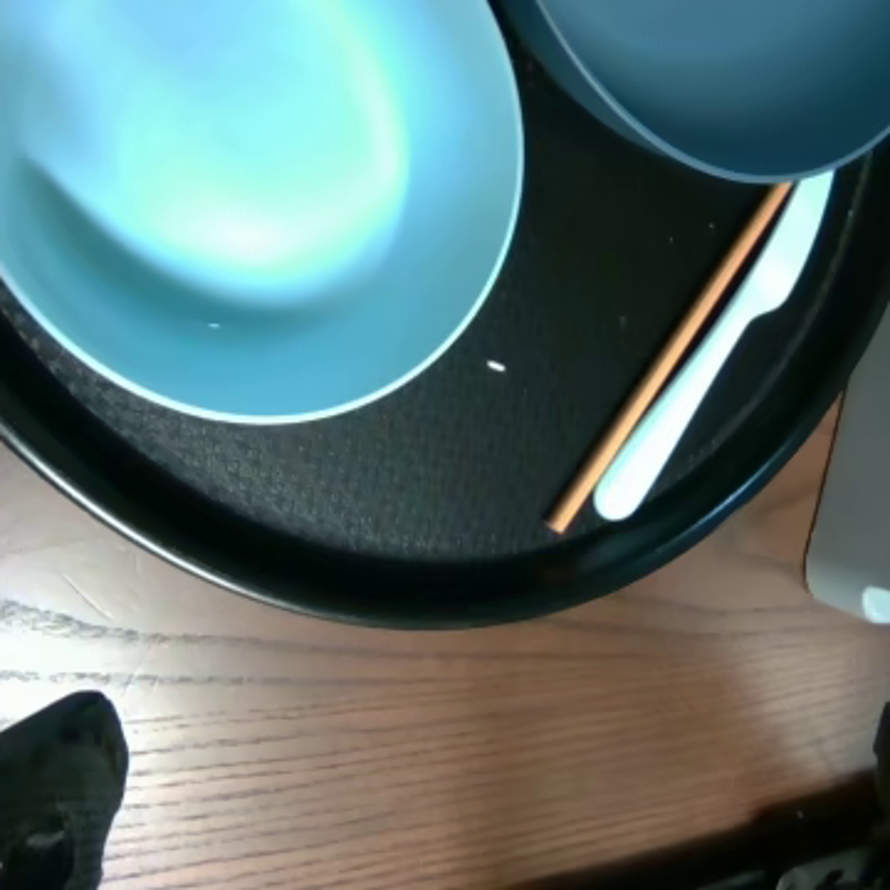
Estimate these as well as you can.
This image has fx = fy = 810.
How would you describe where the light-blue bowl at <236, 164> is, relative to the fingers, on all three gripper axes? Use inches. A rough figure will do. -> 3in to the left, 2in up, 6in forward
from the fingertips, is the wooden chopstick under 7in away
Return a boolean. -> false
